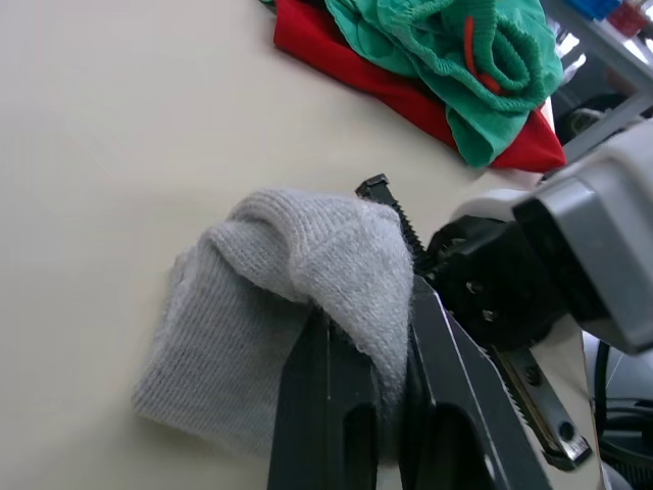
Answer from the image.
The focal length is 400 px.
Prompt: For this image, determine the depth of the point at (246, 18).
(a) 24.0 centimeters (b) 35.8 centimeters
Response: (a) 24.0 centimeters

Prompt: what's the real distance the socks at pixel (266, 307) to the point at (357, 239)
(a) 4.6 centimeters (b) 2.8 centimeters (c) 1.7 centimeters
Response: (b) 2.8 centimeters

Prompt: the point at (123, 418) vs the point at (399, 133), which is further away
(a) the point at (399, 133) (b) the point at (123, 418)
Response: (a) the point at (399, 133)

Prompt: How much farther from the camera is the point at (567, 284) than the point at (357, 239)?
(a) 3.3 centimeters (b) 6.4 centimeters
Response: (a) 3.3 centimeters

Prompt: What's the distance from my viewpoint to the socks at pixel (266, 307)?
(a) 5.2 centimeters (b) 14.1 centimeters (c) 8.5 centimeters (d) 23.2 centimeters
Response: (c) 8.5 centimeters

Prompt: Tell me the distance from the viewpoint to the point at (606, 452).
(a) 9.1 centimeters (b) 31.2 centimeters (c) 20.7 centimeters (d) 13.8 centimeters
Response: (c) 20.7 centimeters

